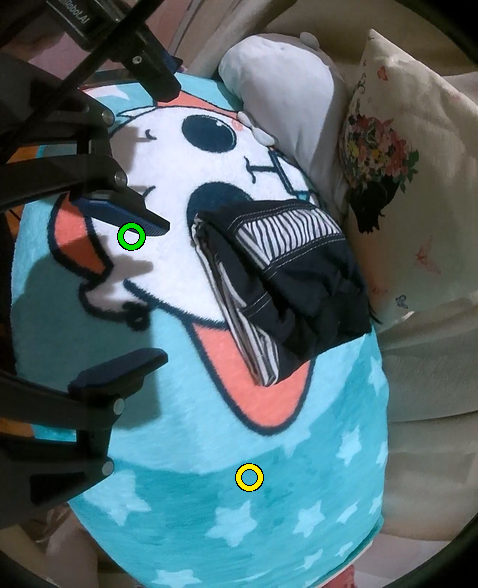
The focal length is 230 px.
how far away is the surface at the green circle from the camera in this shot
17.4 centimetres.
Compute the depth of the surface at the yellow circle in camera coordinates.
14.9 centimetres.
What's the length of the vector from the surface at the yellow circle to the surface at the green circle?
23.6 centimetres.
